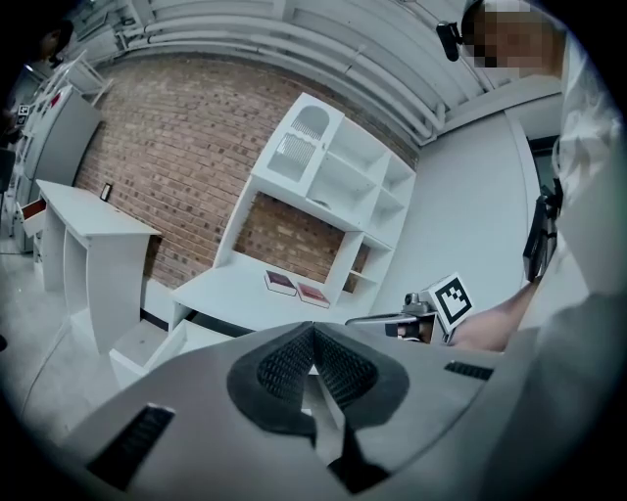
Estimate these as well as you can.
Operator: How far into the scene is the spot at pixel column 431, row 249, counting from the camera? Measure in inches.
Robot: roughly 39.0 in
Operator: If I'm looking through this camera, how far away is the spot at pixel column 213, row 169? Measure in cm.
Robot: roughly 85.1 cm
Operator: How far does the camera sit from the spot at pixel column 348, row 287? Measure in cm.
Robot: roughly 116.3 cm
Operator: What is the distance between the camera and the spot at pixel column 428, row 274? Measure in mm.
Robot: roughly 949 mm
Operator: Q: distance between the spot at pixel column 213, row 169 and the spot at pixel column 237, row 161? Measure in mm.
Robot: roughly 182 mm
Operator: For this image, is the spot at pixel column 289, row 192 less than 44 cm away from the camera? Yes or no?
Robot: no
